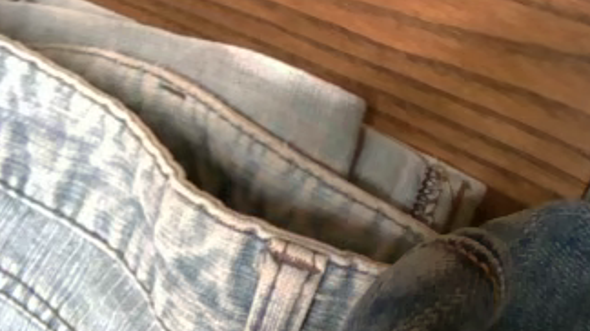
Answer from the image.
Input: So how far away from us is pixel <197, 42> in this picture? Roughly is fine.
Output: 0.19 m
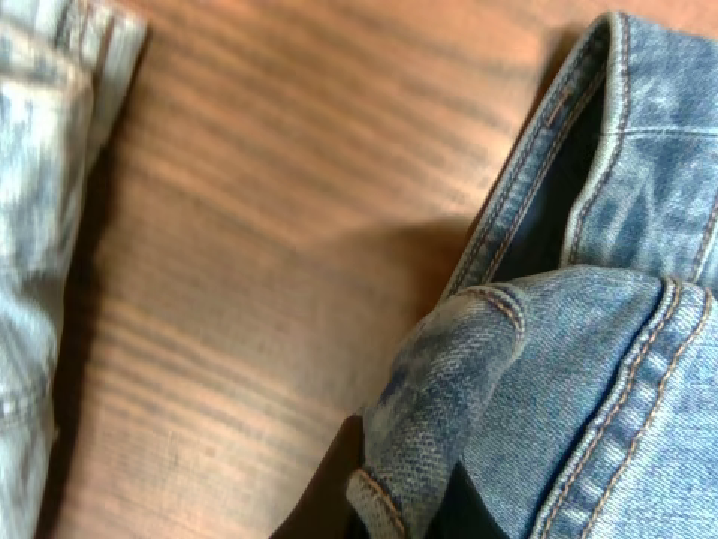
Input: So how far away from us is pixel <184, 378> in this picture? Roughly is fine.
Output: 0.15 m
